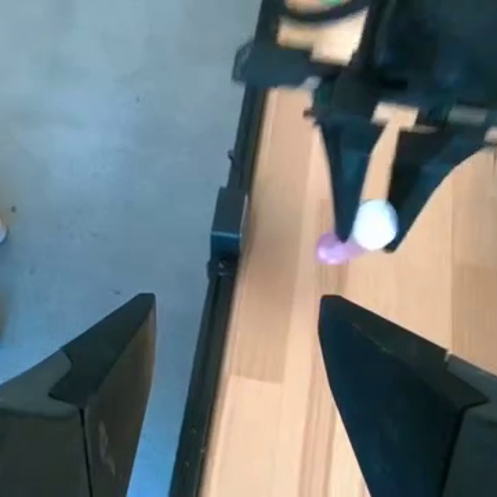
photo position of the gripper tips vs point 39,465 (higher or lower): higher
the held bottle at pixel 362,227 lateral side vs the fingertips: right
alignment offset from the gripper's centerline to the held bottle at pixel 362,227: 0.082 metres right, 0.021 metres down
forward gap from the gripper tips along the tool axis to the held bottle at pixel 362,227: 0.144 metres
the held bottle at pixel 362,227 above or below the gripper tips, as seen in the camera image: above
